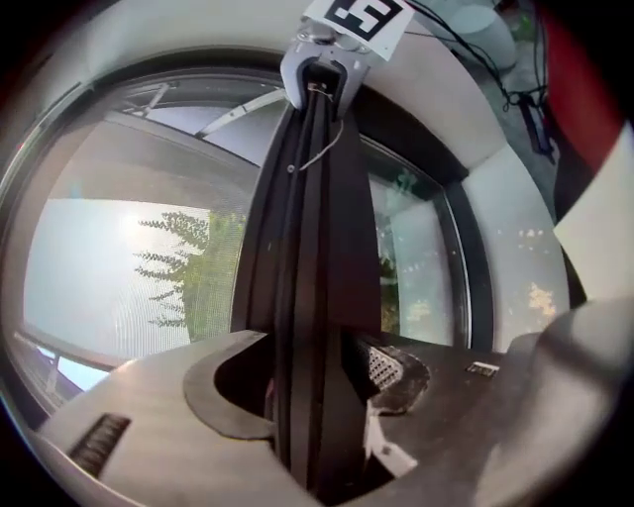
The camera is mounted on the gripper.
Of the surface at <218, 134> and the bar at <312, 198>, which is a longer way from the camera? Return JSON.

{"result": "surface at <218, 134>"}

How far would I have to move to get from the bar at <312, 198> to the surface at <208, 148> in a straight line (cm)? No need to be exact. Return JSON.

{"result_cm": 53}

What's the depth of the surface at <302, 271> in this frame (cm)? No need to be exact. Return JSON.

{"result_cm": 10}

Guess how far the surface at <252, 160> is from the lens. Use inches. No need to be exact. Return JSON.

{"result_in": 18}

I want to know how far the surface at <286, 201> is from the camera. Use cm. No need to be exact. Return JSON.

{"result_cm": 11}

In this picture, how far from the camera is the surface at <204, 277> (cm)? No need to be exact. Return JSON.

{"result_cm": 36}

